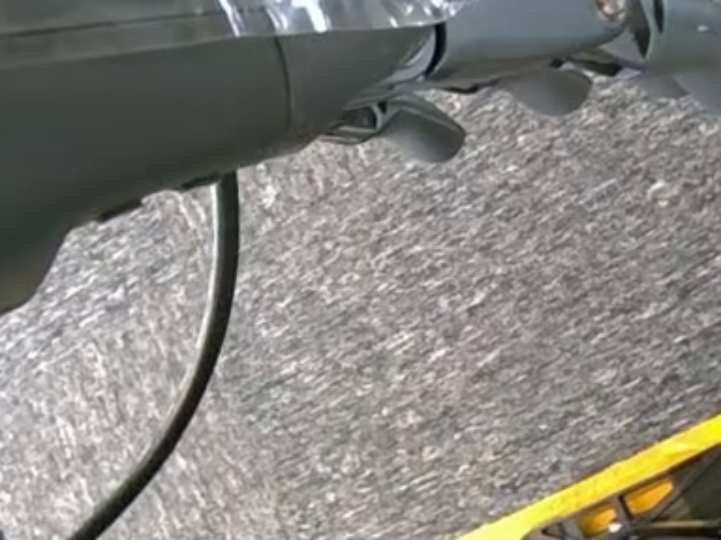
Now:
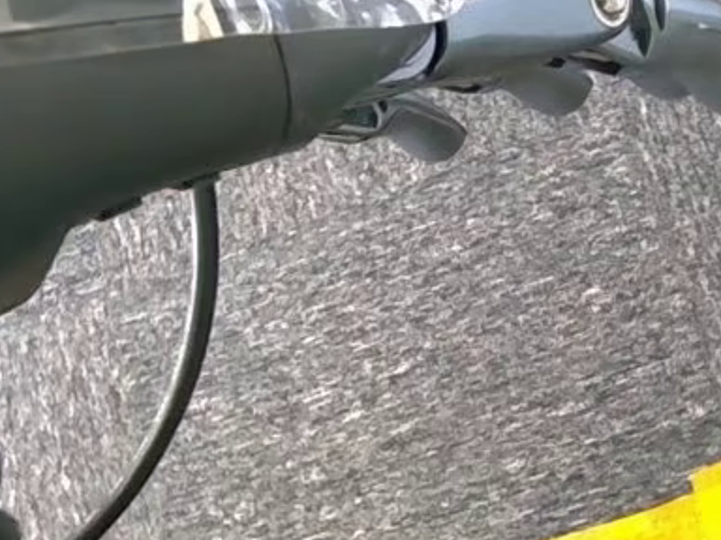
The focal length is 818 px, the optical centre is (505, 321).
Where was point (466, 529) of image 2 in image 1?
[569, 448]
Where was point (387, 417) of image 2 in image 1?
[471, 349]
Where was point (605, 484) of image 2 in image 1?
[702, 380]
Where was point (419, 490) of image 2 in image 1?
[516, 416]
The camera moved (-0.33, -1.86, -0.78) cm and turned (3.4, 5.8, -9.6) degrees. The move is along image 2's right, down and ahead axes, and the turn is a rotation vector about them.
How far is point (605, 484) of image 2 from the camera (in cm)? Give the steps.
Same point in image 1: (702, 380)
Lens distortion: small
With the camera's turn undone = (702, 380) rotated by (-3.4, -5.8, 9.6) degrees = (601, 452)
Parallax in y = 452 - 484 = -32 px
Pixels from centre = 452 - 321 = 131 px
Depth = (focal length · move down - pixels from centre · move ahead) / parallax = (818 · (-1.86) - 131 · (-0.78)) / (-32) = (-1521.48 - (-102.18)) / (-32) = -1419.3 / (-32) = 44.4 cm
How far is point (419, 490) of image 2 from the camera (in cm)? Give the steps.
Same point in image 1: (516, 416)
Lens distortion: small
With the camera's turn undone = (516, 416) rotated by (-3.4, -5.8, 9.6) degrees = (413, 460)
Parallax in y = 460 - 490 = -30 px
Pixels from centre = 460 - 321 = 139 px
Depth = (focal length · move down - pixels from centre · move ahead) / parallax = (818 · (-1.86) - 139 · (-0.78)) / (-30) = (-1521.48 - (-108.42)) / (-30) = -1413.06 / (-30) = 47.1 cm
